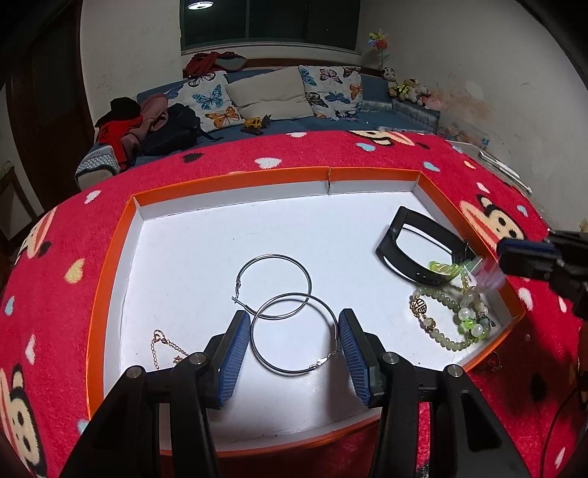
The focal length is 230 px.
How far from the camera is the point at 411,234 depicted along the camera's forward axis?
0.189 metres

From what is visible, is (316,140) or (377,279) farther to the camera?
(316,140)

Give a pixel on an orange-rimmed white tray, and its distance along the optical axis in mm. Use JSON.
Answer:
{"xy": [228, 177], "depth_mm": 179}

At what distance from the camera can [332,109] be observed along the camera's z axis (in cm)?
144.4

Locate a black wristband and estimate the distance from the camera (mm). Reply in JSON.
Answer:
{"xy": [415, 250], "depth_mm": 176}

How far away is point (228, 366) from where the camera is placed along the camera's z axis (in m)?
0.080

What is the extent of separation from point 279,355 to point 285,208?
4.92 inches

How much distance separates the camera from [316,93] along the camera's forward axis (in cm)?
137.8

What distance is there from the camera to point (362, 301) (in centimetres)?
14.4

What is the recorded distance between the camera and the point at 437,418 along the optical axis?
2.02 inches

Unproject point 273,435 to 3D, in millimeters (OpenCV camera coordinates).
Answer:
(-11, 93, 90)

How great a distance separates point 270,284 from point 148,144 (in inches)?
49.19

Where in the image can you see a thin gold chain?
(164, 346)

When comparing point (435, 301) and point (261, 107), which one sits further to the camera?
point (261, 107)

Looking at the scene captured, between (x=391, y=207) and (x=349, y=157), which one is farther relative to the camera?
(x=349, y=157)

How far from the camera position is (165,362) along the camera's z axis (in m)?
0.108

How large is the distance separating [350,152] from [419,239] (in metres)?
0.174

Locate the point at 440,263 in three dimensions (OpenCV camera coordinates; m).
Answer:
(0.129, 0.007, 0.169)

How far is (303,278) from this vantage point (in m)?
0.153

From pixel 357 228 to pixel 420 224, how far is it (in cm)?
6.2
